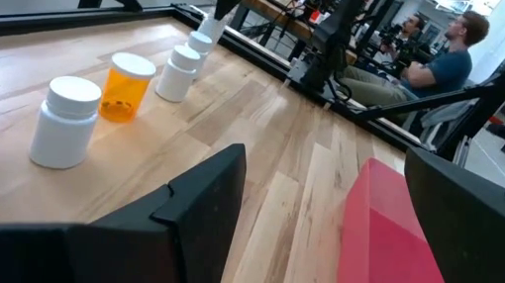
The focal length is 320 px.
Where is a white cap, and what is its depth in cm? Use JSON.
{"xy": [133, 65], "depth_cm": 33.8}
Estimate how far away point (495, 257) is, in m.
0.066
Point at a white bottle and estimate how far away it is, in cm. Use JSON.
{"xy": [66, 121], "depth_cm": 24.8}
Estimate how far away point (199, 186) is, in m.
0.074
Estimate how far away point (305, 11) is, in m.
2.037
